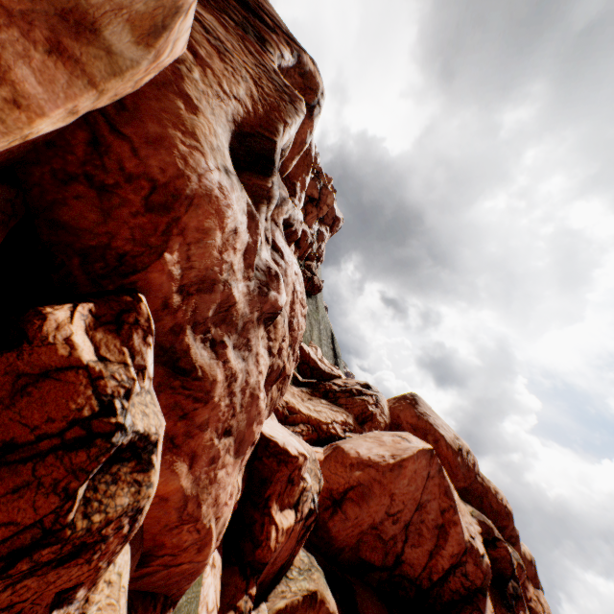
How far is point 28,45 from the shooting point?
161 centimetres

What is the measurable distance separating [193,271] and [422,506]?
3129 centimetres

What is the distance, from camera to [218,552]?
1095cm

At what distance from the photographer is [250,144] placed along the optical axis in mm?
4188

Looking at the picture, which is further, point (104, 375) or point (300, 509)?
point (300, 509)

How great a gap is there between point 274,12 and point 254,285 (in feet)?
19.2

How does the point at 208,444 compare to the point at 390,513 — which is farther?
the point at 390,513

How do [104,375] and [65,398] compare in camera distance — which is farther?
[104,375]

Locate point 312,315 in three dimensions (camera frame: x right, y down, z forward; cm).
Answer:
(111, 172, 6481)

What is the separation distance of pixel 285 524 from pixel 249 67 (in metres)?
16.6

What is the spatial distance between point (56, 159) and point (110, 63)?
95cm

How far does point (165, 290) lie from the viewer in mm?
3289

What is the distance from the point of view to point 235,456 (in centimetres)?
561

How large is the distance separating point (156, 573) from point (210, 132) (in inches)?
265

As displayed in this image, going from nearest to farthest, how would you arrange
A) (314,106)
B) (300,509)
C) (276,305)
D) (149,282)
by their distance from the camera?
(149,282)
(276,305)
(314,106)
(300,509)

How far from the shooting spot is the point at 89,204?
2.62m

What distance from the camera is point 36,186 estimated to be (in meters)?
2.44

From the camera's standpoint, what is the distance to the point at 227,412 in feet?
16.2

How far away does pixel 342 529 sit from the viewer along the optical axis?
71.2ft

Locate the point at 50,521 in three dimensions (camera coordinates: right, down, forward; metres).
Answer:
(-1.86, 1.55, 2.22)

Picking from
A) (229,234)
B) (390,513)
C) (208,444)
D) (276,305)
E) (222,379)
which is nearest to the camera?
(229,234)

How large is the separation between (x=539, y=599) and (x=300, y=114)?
62204 millimetres

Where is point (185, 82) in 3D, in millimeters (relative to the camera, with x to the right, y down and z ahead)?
(-1255, -2326, 3174)
